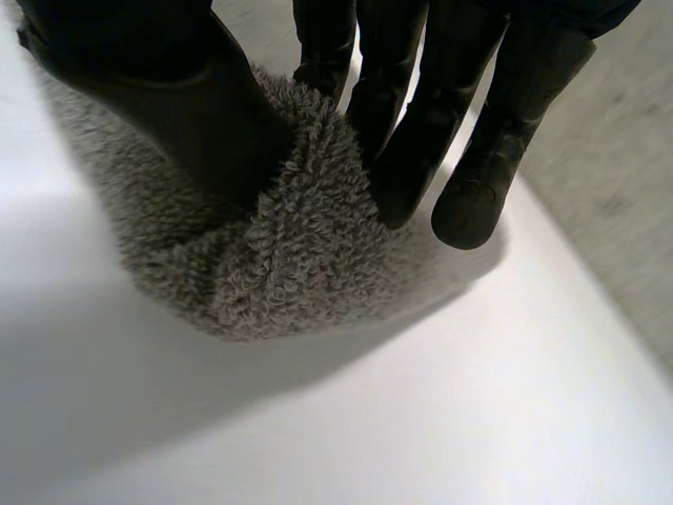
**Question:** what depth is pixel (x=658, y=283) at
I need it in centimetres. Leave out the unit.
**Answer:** 51.0

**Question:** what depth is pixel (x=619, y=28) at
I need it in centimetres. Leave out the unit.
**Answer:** 52.0

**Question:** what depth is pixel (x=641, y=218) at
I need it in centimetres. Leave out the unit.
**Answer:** 51.8

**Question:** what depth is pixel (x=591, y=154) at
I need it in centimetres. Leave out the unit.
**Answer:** 54.9

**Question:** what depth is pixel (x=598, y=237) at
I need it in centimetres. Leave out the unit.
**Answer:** 54.9

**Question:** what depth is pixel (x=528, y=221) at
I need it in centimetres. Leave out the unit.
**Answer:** 52.8

